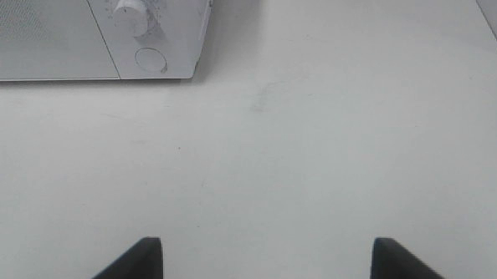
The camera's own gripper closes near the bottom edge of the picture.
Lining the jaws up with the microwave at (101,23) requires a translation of 17.5 centimeters to the left and 4.4 centimeters up.
